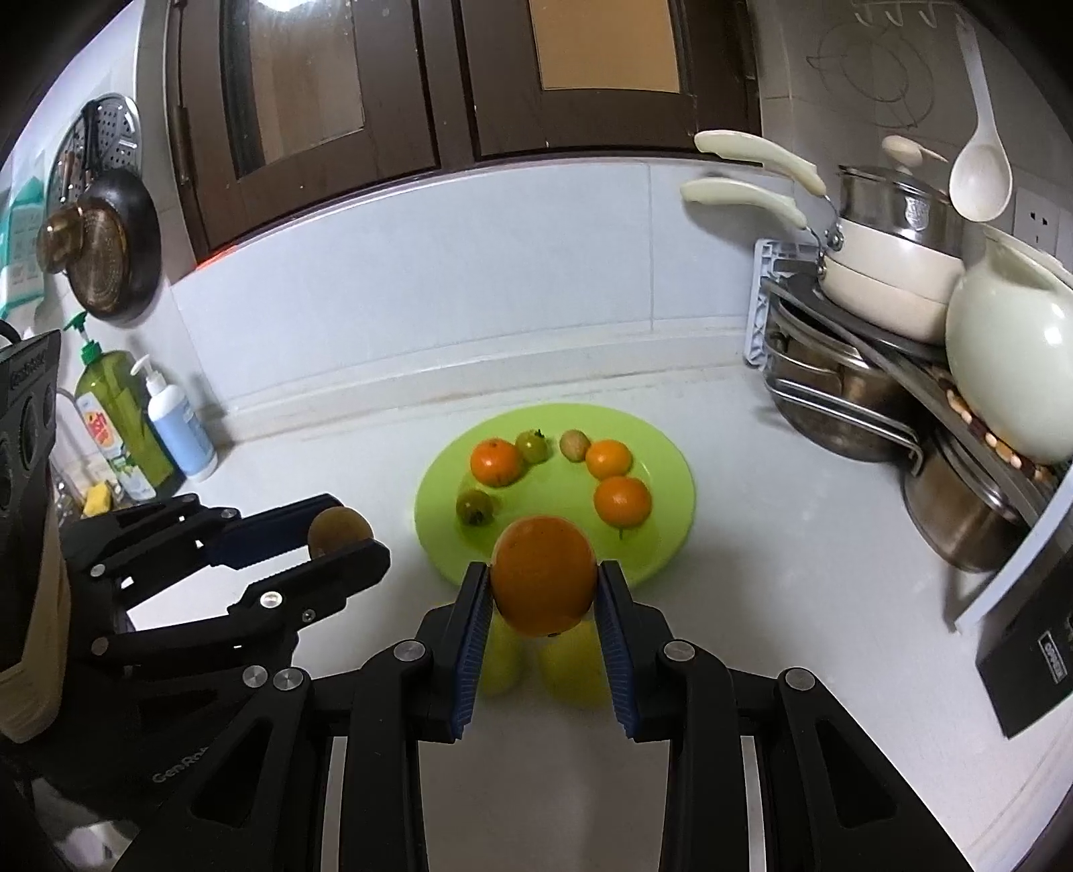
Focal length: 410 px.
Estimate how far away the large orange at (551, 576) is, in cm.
11.3
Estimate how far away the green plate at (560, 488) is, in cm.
32.6
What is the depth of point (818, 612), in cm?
22.5
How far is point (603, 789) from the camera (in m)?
0.17
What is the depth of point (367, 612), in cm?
26.8
